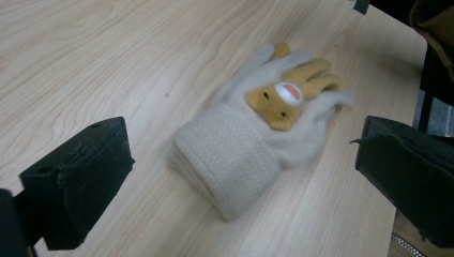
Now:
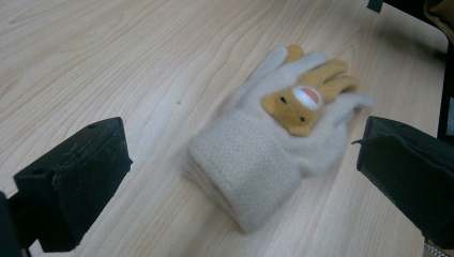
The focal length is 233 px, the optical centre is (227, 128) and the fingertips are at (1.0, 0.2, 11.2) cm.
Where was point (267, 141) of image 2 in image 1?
[250, 134]
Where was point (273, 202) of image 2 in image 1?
[253, 192]
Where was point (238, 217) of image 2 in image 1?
[219, 206]
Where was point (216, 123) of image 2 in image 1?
[202, 116]
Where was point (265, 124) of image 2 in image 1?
[248, 118]
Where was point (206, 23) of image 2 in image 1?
[196, 17]
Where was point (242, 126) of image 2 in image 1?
[226, 120]
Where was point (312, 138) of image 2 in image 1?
[292, 133]
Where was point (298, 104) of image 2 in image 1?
[279, 100]
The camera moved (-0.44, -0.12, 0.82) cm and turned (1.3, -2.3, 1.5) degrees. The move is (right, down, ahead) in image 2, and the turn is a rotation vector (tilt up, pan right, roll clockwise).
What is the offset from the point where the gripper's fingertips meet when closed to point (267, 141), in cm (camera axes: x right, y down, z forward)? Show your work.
Match in image 1: (250, 134)
Lens distortion: small
With the camera's turn undone = (250, 134) rotated by (-1.3, 2.3, -1.5) degrees = (260, 139)
Disparity in x = 260 - 267 = -7 px, too small to triangulate
Estimated depth ≈ 15.7 cm
Right of the camera = (x - centre x) · depth / focal length = (267 - 227) · 15.7 / 233 = 2.7 cm
Down from the camera = (y - centre y) · depth / focal length = (141 - 128) · 15.7 / 233 = 0.9 cm
From the fingertips = (right, down, depth) - fingertips = (2.7, 0.9, 15.7) - (1.0, 0.2, 11.2) = (1.7, 0.7, 4.5) cm
Would the fingertips close on that exact spot? no
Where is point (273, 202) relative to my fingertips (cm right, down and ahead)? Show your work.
Match in image 1: (253, 192)
Lens distortion: small
With the camera's turn undone = (253, 192) rotated by (-1.3, 2.3, -1.5) degrees = (264, 197)
Disparity in x = 264 - 273 = -9 px, too small to triangulate
Estimated depth ≈ 15.9 cm
Right of the camera = (x - centre x) · depth / focal length = (273 - 227) · 15.9 / 233 = 3.1 cm
Down from the camera = (y - centre y) · depth / focal length = (202 - 128) · 15.9 / 233 = 5.0 cm
From the fingertips = (right, down, depth) - fingertips = (3.1, 5.0, 15.9) - (1.0, 0.2, 11.2) = (2.1, 4.8, 4.7) cm
Would the fingertips close on that exact spot? no
